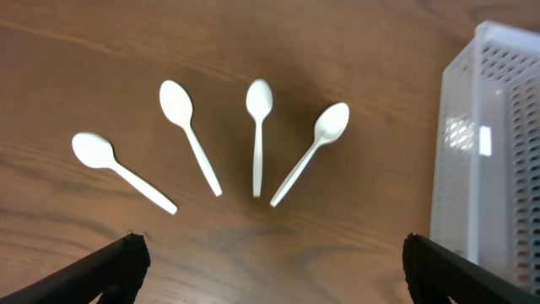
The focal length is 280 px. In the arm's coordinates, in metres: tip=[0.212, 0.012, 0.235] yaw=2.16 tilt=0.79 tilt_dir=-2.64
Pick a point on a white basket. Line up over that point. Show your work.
White basket: pixel (486, 182)
Spot straight below the gripper: (253, 246)
Gap right in the image ≈ 0.318 m
Gap up in the image ≈ 0.084 m
Image right, in the arm's axes = (cos(yaw), sin(yaw)) = (cos(2.16), sin(2.16)) = (-0.556, 0.831)
Image up, in the arm's axes = (-sin(yaw), cos(yaw)) = (-0.831, -0.556)
Move = gap right × image right + gap up × image up = 0.318 × (-0.556, 0.831) + 0.084 × (-0.831, -0.556) = (-0.247, 0.218) m
New position = tip + move = (0.212, 0.012) + (-0.247, 0.218) = (-0.035, 0.230) m
Distance to move = √((-0.247)² + 0.218²) = 0.329 m
Lined up before moving (within 0.02 m)? 0.329 ≥ 0.02, so no
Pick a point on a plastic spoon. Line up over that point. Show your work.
Plastic spoon: pixel (175, 100)
Spot straight below the gripper: (253, 246)
Gap right in the image ≈ -0.110 m
Gap up in the image ≈ 0.184 m
Image right, in the arm's axes = (cos(yaw), sin(yaw)) = (cos(2.16), sin(2.16)) = (-0.556, 0.831)
Image up, in the arm's axes = (-sin(yaw), cos(yaw)) = (-0.831, -0.556)
Move = gap right × image right + gap up × image up = -0.110 × (-0.556, 0.831) + 0.184 × (-0.831, -0.556) = (-0.092, -0.194) m
New position = tip + move = (0.212, 0.012) + (-0.092, -0.194) = (0.120, -0.182) m
Distance to move = √((-0.092)² + (-0.194)²) = 0.215 m
Lined up before moving (within 0.02 m)? 0.215 ≥ 0.02, so no
